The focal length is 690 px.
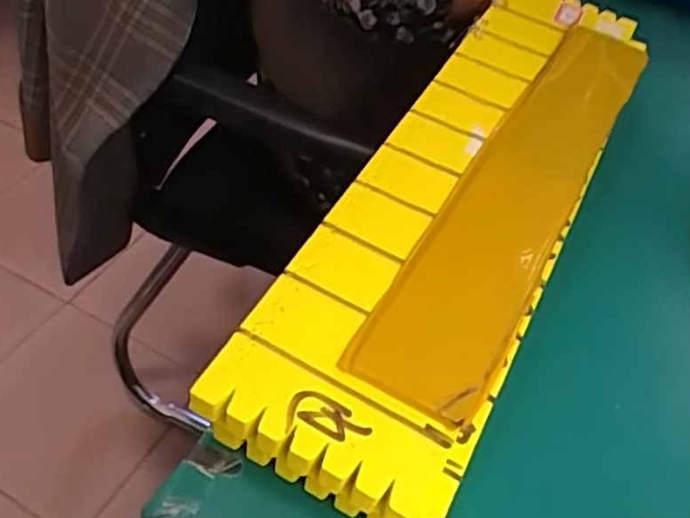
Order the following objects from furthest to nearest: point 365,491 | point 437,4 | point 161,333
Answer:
point 161,333, point 437,4, point 365,491

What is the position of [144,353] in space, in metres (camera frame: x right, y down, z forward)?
(-0.338, 0.159, 1.158)

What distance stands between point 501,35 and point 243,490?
0.948ft

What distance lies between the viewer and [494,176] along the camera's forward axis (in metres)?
0.298

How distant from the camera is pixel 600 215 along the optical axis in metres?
0.338

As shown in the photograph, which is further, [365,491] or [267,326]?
[267,326]

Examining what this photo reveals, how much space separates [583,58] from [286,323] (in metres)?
0.246

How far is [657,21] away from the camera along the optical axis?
457 mm

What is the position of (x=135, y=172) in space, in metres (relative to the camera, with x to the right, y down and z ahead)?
(-0.198, -0.081, 0.647)

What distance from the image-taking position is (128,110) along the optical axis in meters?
0.599

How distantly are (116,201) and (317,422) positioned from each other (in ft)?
1.708

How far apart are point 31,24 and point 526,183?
1.615 feet

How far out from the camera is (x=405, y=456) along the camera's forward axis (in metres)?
0.218

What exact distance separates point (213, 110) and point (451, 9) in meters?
0.215

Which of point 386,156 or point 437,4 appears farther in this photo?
point 437,4

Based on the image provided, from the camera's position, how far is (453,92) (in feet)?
1.152

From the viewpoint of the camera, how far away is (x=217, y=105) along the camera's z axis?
57.7 centimetres

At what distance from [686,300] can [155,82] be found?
0.441 metres

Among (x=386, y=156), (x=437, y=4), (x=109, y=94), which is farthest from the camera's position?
(x=109, y=94)

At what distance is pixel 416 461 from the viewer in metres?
0.218

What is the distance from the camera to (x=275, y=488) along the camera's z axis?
0.233m

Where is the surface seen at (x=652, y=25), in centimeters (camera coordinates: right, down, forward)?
(19.6, -14.9, 45.0)

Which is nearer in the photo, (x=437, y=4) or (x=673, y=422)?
(x=673, y=422)
